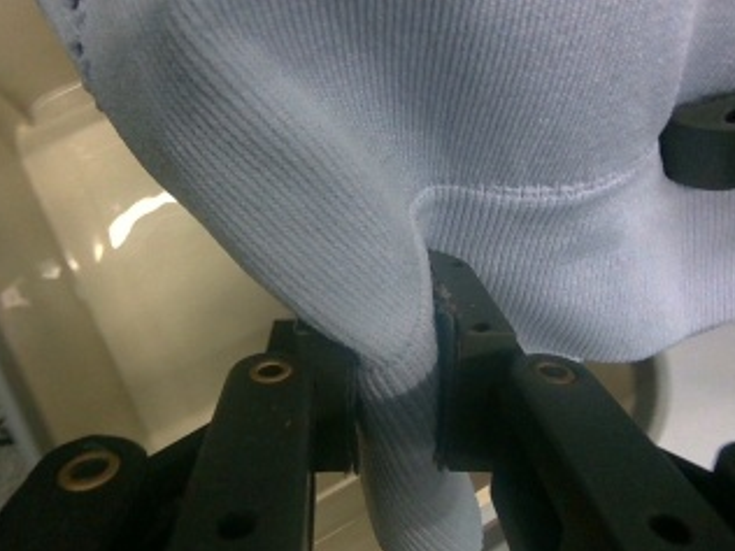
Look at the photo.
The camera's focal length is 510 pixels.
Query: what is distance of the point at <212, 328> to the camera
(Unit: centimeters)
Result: 23.6 centimeters
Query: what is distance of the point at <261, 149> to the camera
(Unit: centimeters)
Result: 6.0 centimeters
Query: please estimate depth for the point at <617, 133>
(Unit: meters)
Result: 0.088 meters
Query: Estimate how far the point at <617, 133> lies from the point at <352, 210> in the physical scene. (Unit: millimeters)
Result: 51 millimeters
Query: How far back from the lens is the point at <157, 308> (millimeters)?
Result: 233 millimeters
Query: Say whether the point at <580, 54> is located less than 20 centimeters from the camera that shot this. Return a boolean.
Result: True
